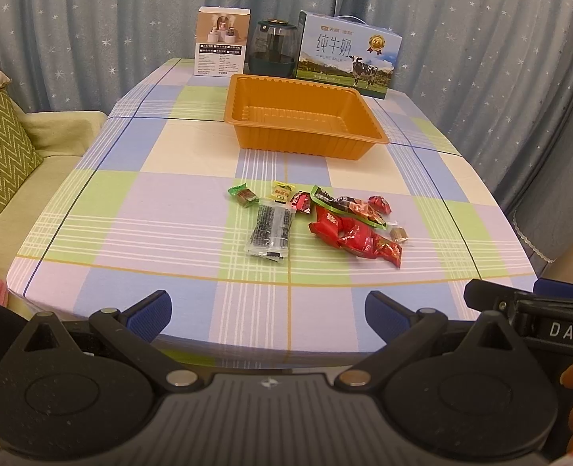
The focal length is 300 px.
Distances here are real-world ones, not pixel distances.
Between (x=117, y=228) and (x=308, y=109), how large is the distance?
18.13 inches

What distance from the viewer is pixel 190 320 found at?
0.272 metres

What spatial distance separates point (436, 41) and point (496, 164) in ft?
2.209

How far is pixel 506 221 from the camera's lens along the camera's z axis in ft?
1.596

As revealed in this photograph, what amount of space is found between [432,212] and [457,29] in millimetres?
835

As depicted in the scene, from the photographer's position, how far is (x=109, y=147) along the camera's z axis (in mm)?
432

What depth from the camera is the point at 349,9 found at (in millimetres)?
736

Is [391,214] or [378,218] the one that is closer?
[378,218]

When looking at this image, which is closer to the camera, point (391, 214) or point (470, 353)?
point (470, 353)

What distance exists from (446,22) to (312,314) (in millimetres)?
1083

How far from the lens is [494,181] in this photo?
1.184 m

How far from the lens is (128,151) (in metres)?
0.430

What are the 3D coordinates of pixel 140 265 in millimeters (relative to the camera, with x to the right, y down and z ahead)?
(-162, 38, 300)

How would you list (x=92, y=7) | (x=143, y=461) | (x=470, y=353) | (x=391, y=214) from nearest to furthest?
(x=143, y=461), (x=470, y=353), (x=391, y=214), (x=92, y=7)

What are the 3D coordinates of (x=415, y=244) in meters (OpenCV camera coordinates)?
(0.186, 0.017, 0.400)

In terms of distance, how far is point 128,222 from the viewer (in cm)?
33.7

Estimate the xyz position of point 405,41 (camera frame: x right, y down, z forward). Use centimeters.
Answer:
(42.5, -65.1, 80.5)

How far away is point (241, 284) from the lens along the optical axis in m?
0.313

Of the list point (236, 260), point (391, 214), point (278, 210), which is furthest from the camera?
point (391, 214)

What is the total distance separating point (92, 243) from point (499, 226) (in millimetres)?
674

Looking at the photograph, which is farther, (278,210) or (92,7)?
(92,7)

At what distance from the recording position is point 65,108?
89.9 centimetres

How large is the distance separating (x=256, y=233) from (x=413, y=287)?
0.682 ft
